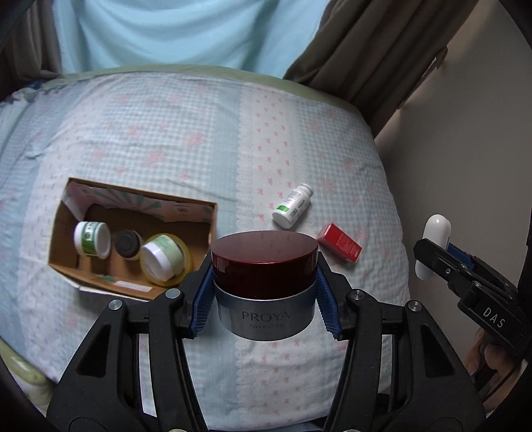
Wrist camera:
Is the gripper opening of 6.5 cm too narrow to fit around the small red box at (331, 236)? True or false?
False
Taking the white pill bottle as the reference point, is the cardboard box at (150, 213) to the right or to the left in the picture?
Left
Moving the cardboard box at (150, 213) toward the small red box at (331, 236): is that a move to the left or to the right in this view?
Right
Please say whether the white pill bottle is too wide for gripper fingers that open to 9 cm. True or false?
False
